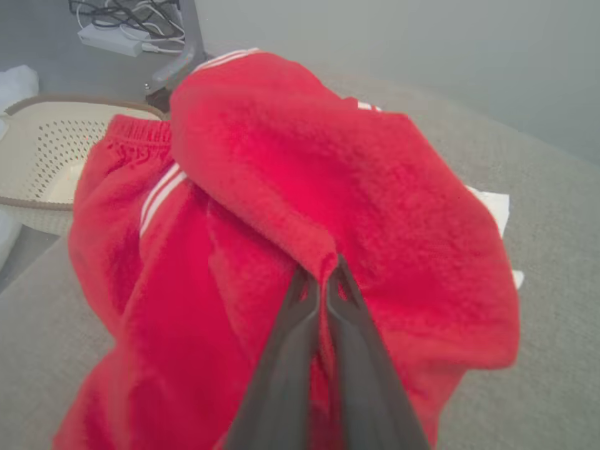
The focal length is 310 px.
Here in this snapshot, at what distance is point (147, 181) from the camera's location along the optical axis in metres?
0.184

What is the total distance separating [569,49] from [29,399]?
2.111 feet

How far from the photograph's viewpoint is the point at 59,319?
170 mm

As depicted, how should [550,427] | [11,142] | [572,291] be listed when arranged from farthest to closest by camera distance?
[11,142]
[572,291]
[550,427]

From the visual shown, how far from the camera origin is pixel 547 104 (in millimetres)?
450

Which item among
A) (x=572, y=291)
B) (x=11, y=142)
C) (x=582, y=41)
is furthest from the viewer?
(x=11, y=142)

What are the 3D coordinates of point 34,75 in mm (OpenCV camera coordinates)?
(-701, -396, 832)

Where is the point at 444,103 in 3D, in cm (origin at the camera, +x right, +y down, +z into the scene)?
(13.8, -11.7, 28.2)

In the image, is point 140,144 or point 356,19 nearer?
point 140,144

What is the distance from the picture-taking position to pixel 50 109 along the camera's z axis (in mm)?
605

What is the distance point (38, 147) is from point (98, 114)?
0.454 feet

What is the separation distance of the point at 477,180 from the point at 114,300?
239 mm

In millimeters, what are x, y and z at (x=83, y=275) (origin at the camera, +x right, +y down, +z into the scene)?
(-110, 26, 165)

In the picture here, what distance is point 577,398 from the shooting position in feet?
0.450

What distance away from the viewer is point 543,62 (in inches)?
16.18

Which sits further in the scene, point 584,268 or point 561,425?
point 584,268

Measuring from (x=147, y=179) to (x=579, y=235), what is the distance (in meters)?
0.282

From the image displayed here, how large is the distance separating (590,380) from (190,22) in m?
0.920

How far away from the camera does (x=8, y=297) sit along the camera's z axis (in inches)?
7.15

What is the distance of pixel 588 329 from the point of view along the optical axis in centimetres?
15.5

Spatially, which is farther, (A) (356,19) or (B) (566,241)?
(A) (356,19)

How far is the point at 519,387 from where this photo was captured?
0.462 feet

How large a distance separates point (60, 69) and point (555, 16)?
118.3cm
